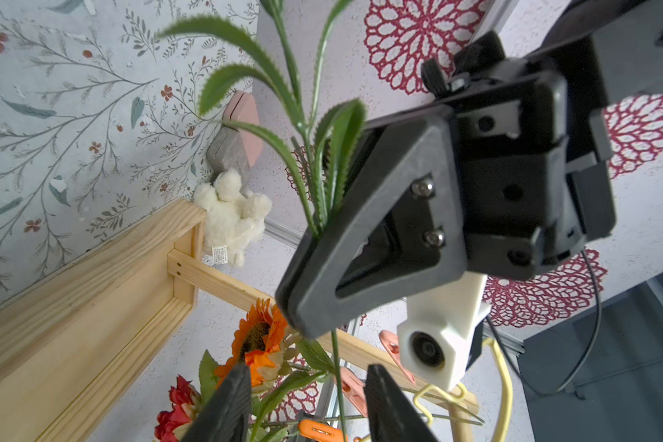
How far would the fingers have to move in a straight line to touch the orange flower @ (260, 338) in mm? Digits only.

166

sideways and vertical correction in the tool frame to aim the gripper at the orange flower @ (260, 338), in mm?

left by 46, down by 109

